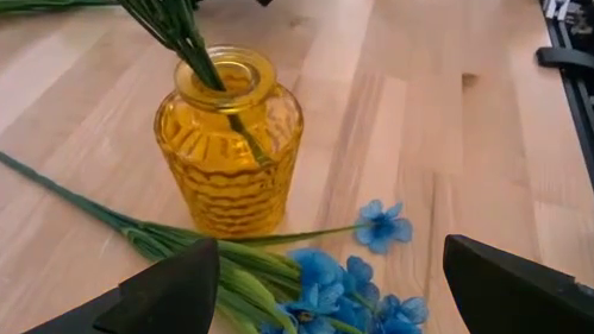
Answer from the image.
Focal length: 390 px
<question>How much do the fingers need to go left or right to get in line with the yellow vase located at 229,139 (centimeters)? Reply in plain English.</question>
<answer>To line the gripper up with the yellow vase located at 229,139, it needs to move 4.0 centimeters to the left.</answer>
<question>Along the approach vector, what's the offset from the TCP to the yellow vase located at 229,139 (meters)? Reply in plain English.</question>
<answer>The forward offset of the yellow vase located at 229,139 from the gripper's fingertips along the approach axis is 0.077 meters.</answer>
